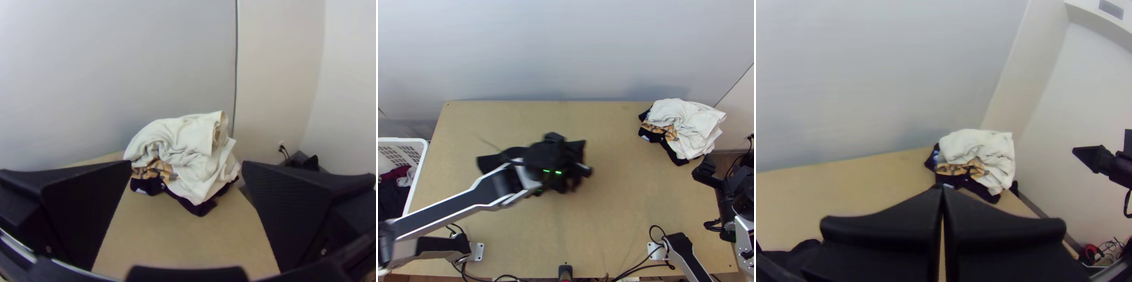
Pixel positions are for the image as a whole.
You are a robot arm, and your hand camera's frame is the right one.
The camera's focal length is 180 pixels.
### How far off is the spot at [1027, 147] from whoever took this picture (metres)? Roughly is fine. Tell me briefly.
It's 1.8m away.

### Between the spot at [980, 87] and the spot at [1069, 46], how much farther out is the latter (metres)? Roughly is fine. Tell me briefly.
The gap is 0.4m.

### Please report the distance between the lens and the spot at [1047, 209]. Answer in metres. Roughly is fine. Tell me briefly.
Depth: 1.7m.

### Is distance camera to the spot at [1051, 108] smaller than 2.8m? True or false?
true

### Range to the spot at [1055, 214] (metres)? Roughly is fine. Tell me briefly.
It's roughly 1.7m from the lens.

